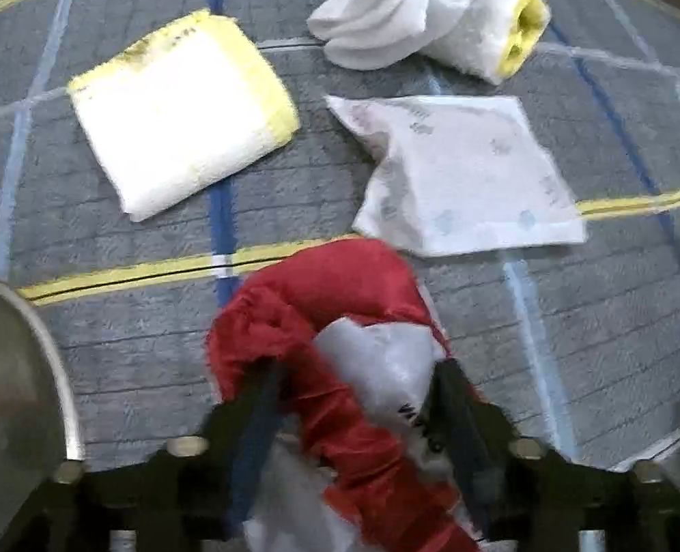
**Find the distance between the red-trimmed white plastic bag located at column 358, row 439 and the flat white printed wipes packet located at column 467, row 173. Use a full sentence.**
The straight-line distance between the red-trimmed white plastic bag located at column 358, row 439 and the flat white printed wipes packet located at column 467, row 173 is 9.1 cm.

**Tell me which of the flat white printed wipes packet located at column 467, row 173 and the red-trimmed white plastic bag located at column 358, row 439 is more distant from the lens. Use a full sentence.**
Comparing how far the flat white printed wipes packet located at column 467, row 173 and the red-trimmed white plastic bag located at column 358, row 439 are from the camera, the farther is the flat white printed wipes packet.

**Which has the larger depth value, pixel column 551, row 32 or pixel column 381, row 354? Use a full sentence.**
Of pixel column 551, row 32 and pixel column 381, row 354, the one sitting further away is pixel column 551, row 32.

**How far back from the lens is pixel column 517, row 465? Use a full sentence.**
In this image, the depth of pixel column 517, row 465 is roughly 7.2 cm.

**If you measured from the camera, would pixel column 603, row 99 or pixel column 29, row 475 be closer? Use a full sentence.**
In this photo, of pixel column 603, row 99 and pixel column 29, row 475, the one closer to the camera is pixel column 29, row 475.

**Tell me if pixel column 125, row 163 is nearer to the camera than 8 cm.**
No

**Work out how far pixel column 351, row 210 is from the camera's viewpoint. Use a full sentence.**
Pixel column 351, row 210 appears at a camera distance of 15.4 cm.

